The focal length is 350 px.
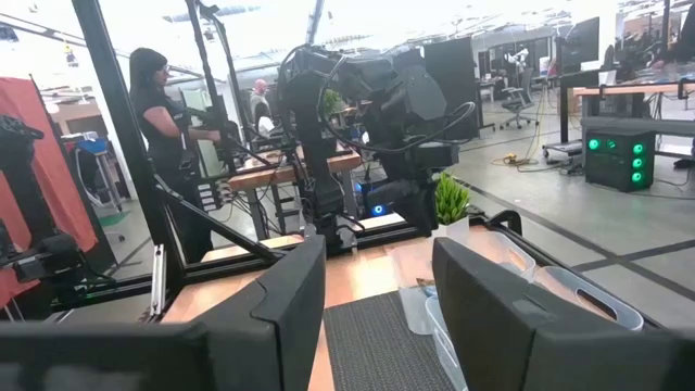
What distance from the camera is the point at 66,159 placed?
119.90 inches

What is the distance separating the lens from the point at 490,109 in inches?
210.57

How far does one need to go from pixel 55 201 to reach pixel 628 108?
16.594 ft

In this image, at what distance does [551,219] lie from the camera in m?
2.693

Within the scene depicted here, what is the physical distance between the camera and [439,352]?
0.447 metres

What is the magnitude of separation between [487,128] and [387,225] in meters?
5.260

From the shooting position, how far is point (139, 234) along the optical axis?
357.0cm

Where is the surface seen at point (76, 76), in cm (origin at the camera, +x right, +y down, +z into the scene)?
(-283.4, -121.7, 363.8)

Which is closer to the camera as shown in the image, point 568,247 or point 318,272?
point 318,272

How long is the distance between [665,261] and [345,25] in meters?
4.260

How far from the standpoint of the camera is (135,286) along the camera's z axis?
2.624ft

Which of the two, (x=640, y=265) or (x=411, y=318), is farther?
(x=640, y=265)

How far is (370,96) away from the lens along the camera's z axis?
51.9 centimetres

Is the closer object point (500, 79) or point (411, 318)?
point (411, 318)

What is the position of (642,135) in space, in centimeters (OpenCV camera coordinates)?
(239.8, -46.7, 281.8)

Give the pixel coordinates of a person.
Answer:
(163, 129)

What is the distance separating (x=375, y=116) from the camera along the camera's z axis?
0.519 meters

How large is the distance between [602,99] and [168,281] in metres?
4.189
